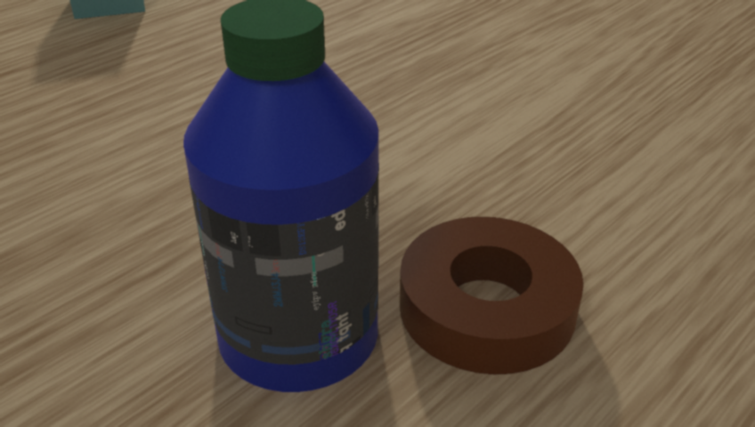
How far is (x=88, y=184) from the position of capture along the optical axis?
38.8 cm

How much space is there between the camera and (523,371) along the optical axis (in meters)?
0.295

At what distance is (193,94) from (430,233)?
0.647 feet

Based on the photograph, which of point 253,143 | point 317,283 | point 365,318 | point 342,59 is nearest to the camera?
point 253,143

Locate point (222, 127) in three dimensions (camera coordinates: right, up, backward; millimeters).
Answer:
(-46, 25, -236)

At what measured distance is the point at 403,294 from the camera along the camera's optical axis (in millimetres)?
306

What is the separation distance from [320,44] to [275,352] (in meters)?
0.108

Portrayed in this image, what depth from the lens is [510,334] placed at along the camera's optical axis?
284 millimetres

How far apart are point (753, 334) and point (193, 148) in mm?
224

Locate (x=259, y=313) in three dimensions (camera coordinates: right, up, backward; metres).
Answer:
(-0.039, -0.033, -0.264)

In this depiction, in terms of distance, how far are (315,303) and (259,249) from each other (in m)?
0.029

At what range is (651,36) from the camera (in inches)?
20.49

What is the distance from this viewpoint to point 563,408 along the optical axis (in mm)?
282

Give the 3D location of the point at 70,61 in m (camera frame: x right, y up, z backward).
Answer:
(-0.189, 0.093, -0.491)

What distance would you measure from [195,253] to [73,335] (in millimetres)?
62

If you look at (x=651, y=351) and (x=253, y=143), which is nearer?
(x=253, y=143)

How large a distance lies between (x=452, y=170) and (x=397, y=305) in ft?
0.330

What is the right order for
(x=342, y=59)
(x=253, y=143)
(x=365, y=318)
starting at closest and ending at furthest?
(x=253, y=143) → (x=365, y=318) → (x=342, y=59)

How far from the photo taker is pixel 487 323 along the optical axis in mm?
289

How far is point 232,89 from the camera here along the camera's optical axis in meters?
0.235

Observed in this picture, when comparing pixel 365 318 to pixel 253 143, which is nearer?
pixel 253 143

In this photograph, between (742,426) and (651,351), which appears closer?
(742,426)

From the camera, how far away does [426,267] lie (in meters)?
0.313
